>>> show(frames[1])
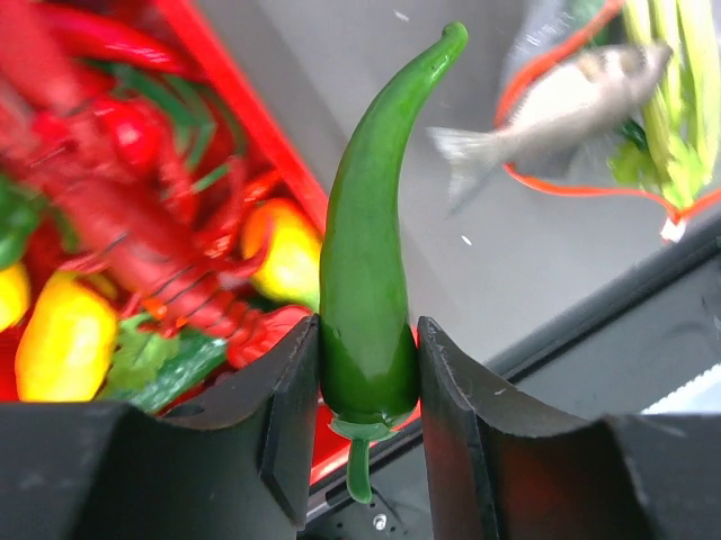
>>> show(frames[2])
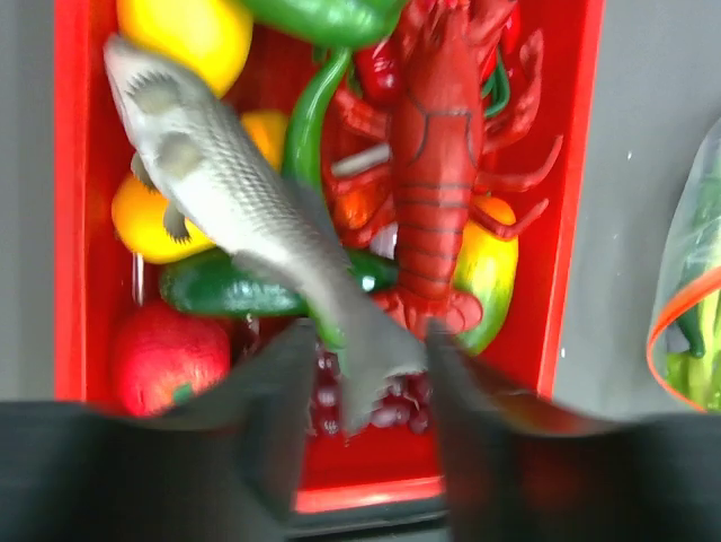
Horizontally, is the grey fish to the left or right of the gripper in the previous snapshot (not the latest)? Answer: right
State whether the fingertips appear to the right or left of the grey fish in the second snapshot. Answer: right
